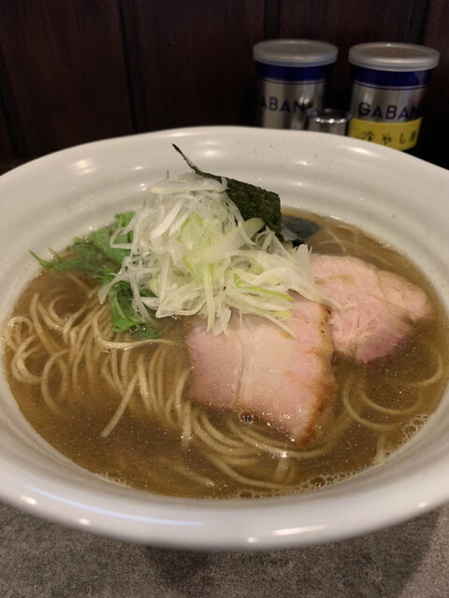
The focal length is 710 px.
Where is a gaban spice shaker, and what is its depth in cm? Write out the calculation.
Position in the image: (389, 92)
Edges: (381, 144), (397, 43)
Size in the image = sqrt((397 - 381)**2 + (144 - 43)**2) = 102 px
Physical size ~ 6.2 cm
Distance from the camera = focal length * physical size / size in the image = 710 * 6.2 / 102 = 43.2 cm
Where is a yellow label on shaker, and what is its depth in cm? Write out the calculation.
Position in the image: (386, 133)
Edges: (349, 129), (417, 135)
Size in the image = sqrt((417 - 349)**2 + (135 - 129)**2) = 68 px
Physical size ~ 4.3 cm
Distance from the camera = focal length * physical size / size in the image = 710 * 4.3 / 68 = 44.9 cm
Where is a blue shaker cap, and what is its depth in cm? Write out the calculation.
Position in the image: (295, 52)
Edges: (253, 51), (337, 53)
Size in the image = sqrt((337 - 253)**2 + (53 - 51)**2) = 84 px
Physical size ~ 5.1 cm
Distance from the camera = focal length * physical size / size in the image = 710 * 5.1 / 84 = 43.1 cm
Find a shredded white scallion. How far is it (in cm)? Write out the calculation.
Position in the image: (209, 258)
Edges: (119, 230), (330, 299)
Size in the image = sqrt((330 - 119)**2 + (299 - 230)**2) = 222 px
Physical size ~ 10.6 cm
Distance from the camera = focal length * physical size / size in the image = 710 * 10.6 / 222 = 33.9 cm
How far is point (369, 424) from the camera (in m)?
0.302
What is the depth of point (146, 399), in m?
0.313
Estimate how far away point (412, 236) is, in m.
0.371
